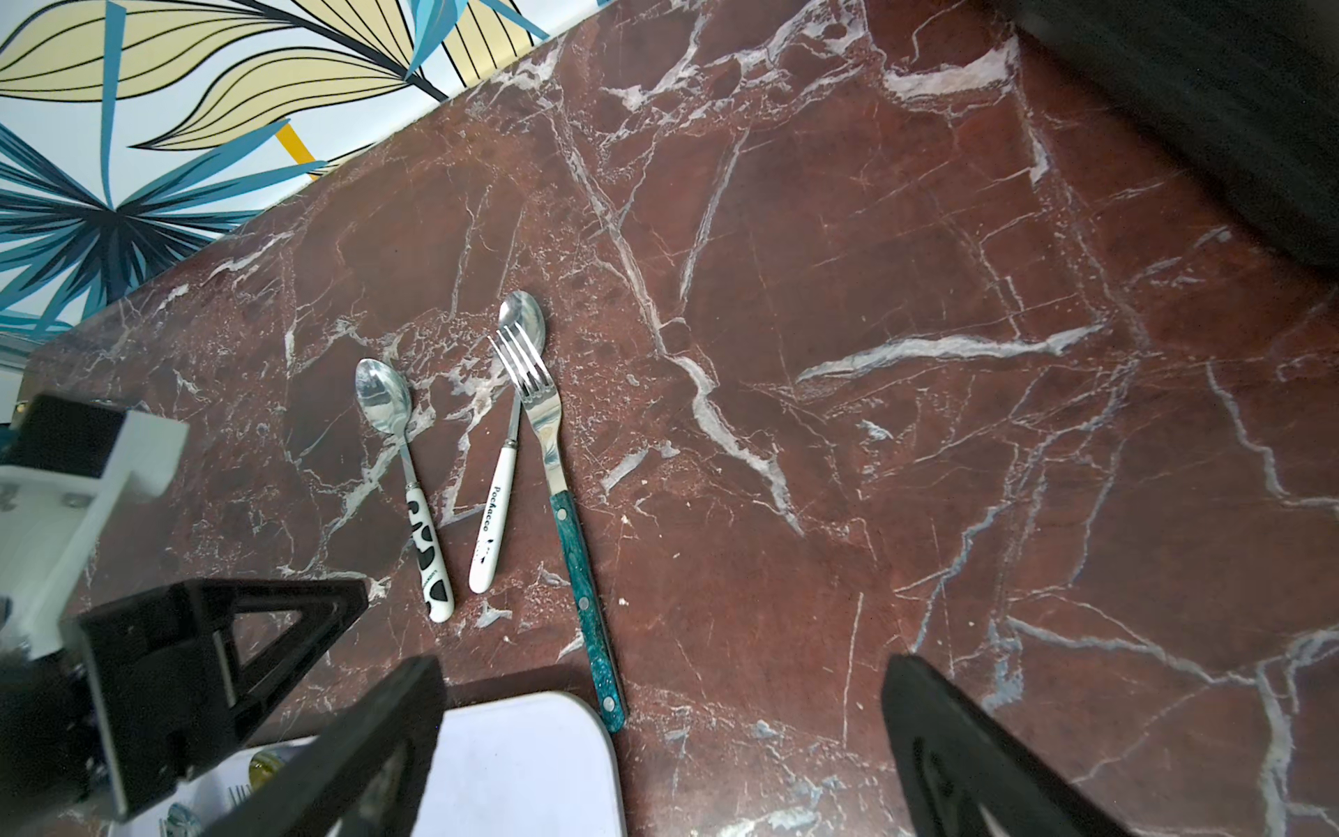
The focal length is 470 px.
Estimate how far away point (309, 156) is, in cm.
46.5
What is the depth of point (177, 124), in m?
0.41
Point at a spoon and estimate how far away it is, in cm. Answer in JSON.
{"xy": [379, 385], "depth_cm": 32.6}
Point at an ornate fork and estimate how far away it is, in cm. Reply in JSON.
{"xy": [513, 347], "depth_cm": 29.9}
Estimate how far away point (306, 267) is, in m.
0.42
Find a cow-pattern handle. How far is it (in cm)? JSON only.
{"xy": [439, 600], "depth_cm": 27.6}
